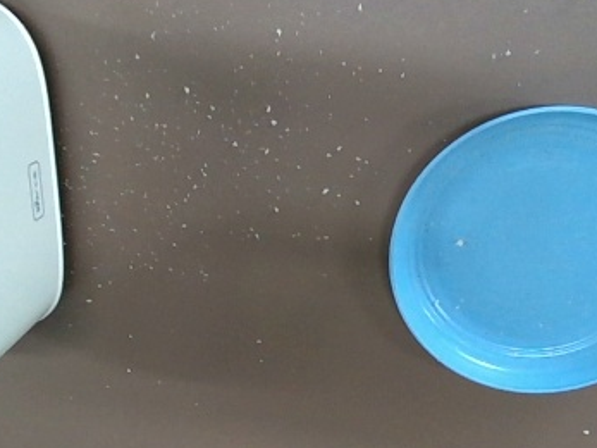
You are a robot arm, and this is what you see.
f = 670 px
Camera-to-spot at (88, 369) range, in mm? Roughly is fine.
522 mm
What is the depth value of the spot at (408, 311), in mm? Roughly is fine.
449 mm
What distance is the spot at (109, 80) from the camera at, in mm? Roughly is fine.
439 mm
What's the range from the camera to the spot at (553, 290), in mm? Roughly is fine.
444 mm
For this image, determine the depth of the spot at (224, 181). I need it in mm. Roughly is fine.
454 mm
What is the depth value of the spot at (45, 47), in mm? Roughly is fine.
436 mm
